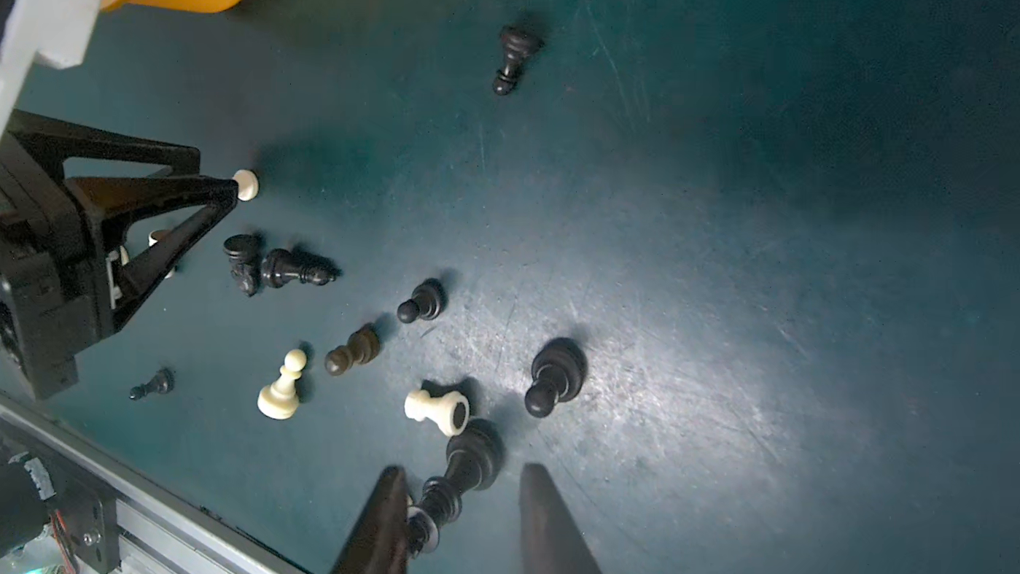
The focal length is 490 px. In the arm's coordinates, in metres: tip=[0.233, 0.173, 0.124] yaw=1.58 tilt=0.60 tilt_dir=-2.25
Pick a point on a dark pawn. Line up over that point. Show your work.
Dark pawn: pixel (558, 365)
Where the gripper would land: (587, 328)
Offset right in the picture ~ -0.009 m
Offset up in the picture ~ -0.013 m
Picture right, in the arm's axes = (cos(yaw), sin(yaw)) = (cos(1.58), sin(1.58)) = (-0.009, 1.000)
Picture up, in the arm's axes = (-sin(yaw), cos(yaw)) = (-1.000, -0.009)
Move = offset right * picture right + offset up * picture up = -0.009 * (-0.009, 1.000) + (-0.013) * (-1.000, -0.009) = (0.013, -0.009) m
New position = tip + move = (0.233, 0.173) + (0.013, -0.009) = (0.246, 0.164) m
Length of the move = sqrt(0.013**2 + (-0.009)**2) = 0.016 m
Lined up already (within 0.02 m)? 0.016 < 0.02, so yes
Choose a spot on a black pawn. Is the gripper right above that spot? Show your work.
Black pawn: pixel (363, 344)
Where the gripper would land: (587, 328)
Offset right in the picture ~ -0.106 m
Offset up in the picture ~ -0.022 m
Picture right, in the arm's axes = (cos(yaw), sin(yaw)) = (cos(1.58), sin(1.58)) = (-0.009, 1.000)
Picture up, in the arm's axes = (-sin(yaw), cos(yaw)) = (-1.000, -0.009)
Move = offset right * picture right + offset up * picture up = -0.106 * (-0.009, 1.000) + (-0.022) * (-1.000, -0.009) = (0.023, -0.106) m
New position = tip + move = (0.233, 0.173) + (0.023, -0.106) = (0.256, 0.067) m
Length of the move = sqrt(0.023**2 + (-0.106)**2) = 0.108 m
Lined up (within 0.02 m)? 0.108 >= 0.02, so no
